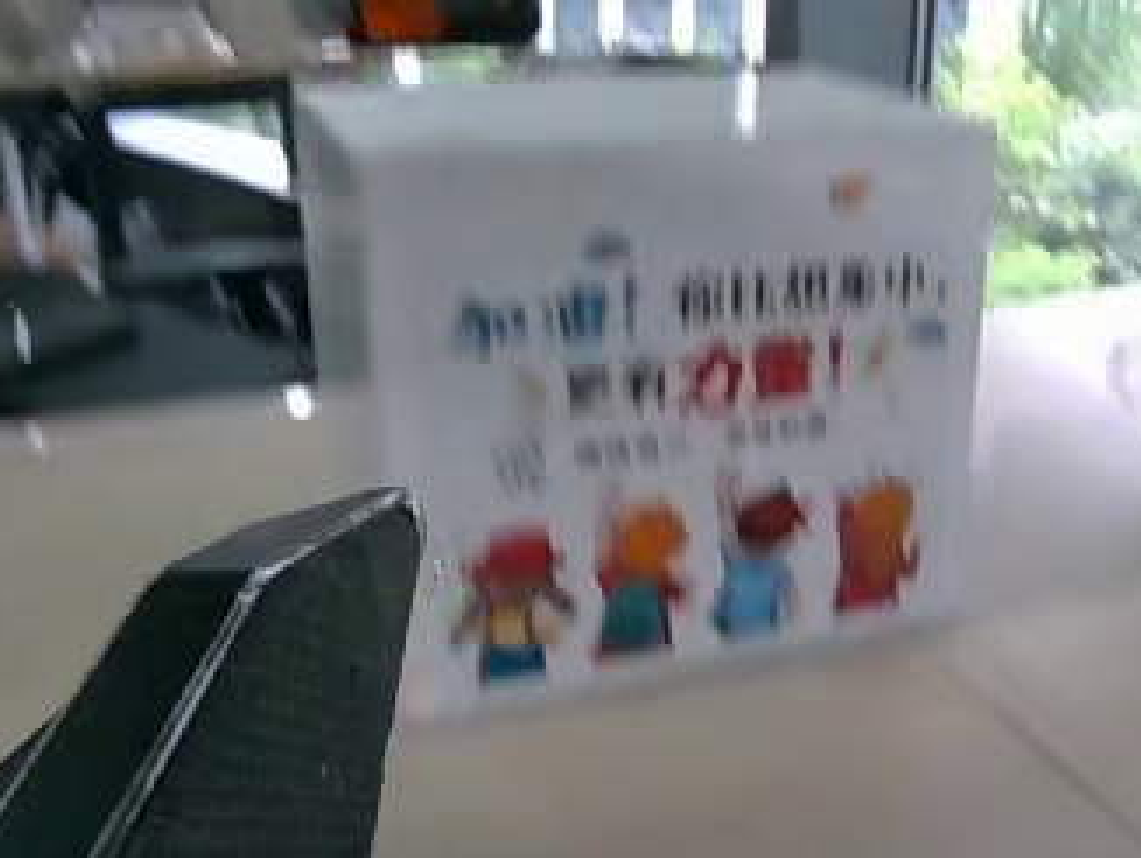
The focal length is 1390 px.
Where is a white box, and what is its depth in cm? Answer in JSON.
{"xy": [659, 369], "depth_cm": 32.4}
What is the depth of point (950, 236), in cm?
34.0
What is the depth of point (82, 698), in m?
0.07
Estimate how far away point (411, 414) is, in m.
0.30
